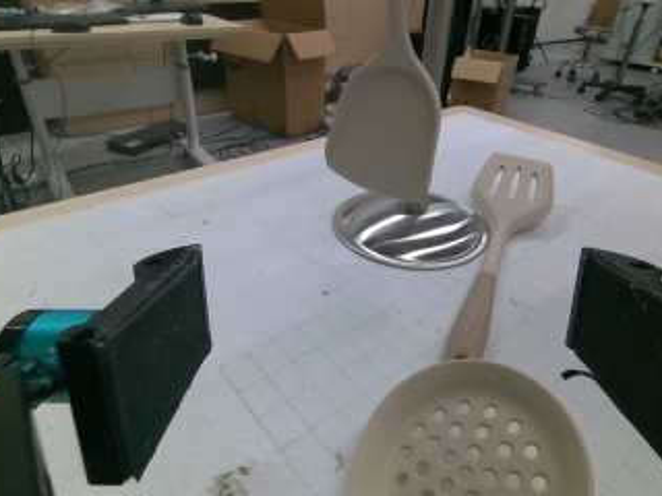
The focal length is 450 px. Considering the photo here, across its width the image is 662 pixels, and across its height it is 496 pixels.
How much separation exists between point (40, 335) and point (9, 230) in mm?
425

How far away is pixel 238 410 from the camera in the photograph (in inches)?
10.17

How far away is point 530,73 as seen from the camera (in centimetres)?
375.1

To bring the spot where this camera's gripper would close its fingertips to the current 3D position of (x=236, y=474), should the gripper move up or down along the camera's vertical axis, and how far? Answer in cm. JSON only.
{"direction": "down", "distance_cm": 10.7}

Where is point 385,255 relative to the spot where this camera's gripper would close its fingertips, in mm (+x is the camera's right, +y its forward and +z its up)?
(35, 274, 1)

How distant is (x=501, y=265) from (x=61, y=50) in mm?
1951

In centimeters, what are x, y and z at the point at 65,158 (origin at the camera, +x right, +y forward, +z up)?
(-125.8, 215.3, 42.7)

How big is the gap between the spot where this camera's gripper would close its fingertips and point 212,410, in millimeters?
187

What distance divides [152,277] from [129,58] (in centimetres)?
215.3

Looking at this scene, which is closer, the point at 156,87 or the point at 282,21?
the point at 156,87

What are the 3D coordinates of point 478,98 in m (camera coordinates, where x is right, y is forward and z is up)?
(0.871, 2.609, 0.882)

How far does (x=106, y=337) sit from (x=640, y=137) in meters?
3.23

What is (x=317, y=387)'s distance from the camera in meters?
0.27

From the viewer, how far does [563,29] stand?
4.10 m

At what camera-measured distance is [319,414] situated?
25.7cm

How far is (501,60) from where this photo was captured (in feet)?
8.81

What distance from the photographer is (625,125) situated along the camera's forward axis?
279.3 centimetres

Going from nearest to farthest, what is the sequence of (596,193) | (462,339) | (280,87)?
(462,339), (596,193), (280,87)

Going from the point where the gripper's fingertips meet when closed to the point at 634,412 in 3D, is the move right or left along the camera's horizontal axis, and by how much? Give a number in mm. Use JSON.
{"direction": "right", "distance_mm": 40}

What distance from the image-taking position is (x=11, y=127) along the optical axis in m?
2.30

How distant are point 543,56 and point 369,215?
4361 mm

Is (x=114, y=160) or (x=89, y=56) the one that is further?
(x=114, y=160)

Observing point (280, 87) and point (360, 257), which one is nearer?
point (360, 257)

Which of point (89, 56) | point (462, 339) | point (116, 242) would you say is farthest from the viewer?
point (89, 56)

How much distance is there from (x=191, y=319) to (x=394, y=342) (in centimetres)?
23.8

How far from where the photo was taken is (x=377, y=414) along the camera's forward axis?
22.9 centimetres

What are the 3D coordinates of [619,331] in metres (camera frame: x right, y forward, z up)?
(0.051, 0.077, -0.015)
